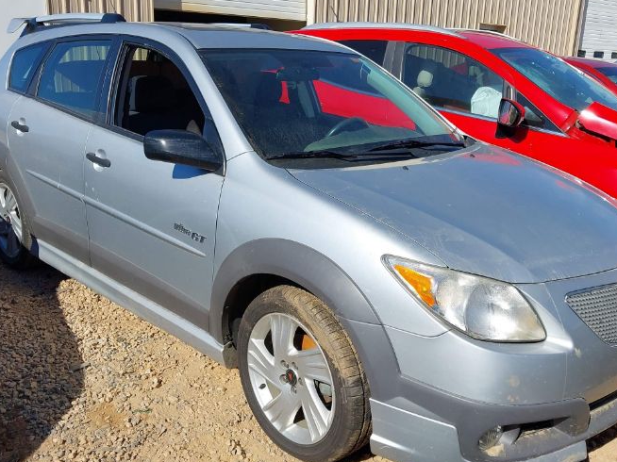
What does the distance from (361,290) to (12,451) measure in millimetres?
1673

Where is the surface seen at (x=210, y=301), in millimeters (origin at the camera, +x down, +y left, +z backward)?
(315, 438, -2924)

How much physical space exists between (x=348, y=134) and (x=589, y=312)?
142 cm

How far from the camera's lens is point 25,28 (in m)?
5.13

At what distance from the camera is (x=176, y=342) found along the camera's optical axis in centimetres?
375

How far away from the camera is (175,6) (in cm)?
1158

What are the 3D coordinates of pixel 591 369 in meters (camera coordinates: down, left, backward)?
(0.50, -1.02, -2.30)

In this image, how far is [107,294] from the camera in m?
3.61

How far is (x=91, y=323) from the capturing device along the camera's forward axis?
3.95 m

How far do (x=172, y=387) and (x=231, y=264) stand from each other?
3.06ft

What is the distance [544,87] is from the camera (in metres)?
4.95

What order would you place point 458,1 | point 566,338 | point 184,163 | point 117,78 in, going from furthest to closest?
point 458,1 → point 117,78 → point 184,163 → point 566,338

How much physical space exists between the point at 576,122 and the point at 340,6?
9.75 meters

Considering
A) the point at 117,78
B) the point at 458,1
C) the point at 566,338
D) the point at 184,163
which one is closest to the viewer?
the point at 566,338

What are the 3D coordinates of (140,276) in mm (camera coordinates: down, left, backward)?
(232, 856, -3320)

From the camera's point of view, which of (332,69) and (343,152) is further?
(332,69)

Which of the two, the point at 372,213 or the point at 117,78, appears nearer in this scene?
the point at 372,213

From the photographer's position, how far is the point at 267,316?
2701mm

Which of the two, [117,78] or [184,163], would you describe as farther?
[117,78]

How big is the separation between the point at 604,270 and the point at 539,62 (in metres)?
3.37

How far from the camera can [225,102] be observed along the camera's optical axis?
9.81ft

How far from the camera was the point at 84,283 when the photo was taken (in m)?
3.81

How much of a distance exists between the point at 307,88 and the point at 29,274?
8.27ft
